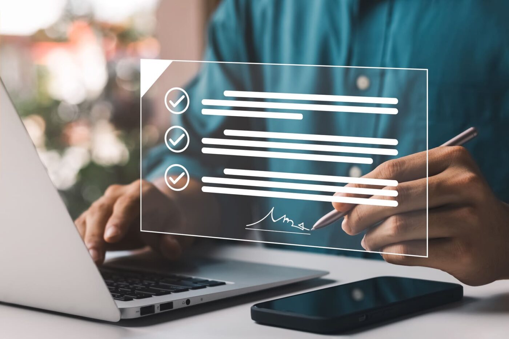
Is it more than 100 cm from the camera to the smartphone at (355, 304)?
No
What's the length of the vector from the stylus pen at (341, 214) to point (377, 141)?
5.6 cm
What's the range from the camera to the stylus pen at (341, 214)?
63.9 cm
